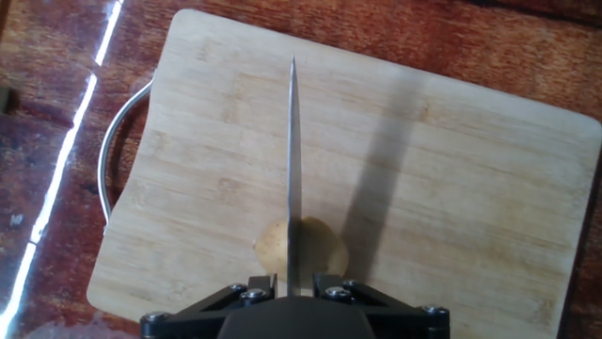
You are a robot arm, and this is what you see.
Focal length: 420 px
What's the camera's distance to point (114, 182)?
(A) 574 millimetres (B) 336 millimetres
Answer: (B)
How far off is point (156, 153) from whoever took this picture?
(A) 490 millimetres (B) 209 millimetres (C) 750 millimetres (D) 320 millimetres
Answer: (D)
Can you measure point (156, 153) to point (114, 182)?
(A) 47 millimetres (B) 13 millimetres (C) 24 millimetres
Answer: (A)
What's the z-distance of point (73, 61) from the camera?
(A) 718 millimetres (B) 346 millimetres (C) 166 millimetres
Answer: (B)
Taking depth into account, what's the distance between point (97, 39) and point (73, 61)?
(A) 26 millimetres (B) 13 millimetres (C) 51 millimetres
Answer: (A)
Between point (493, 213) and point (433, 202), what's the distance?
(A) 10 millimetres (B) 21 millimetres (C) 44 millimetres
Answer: (C)
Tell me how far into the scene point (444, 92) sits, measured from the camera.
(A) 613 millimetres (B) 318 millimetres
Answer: (B)
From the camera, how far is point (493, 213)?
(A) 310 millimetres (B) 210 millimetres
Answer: (A)
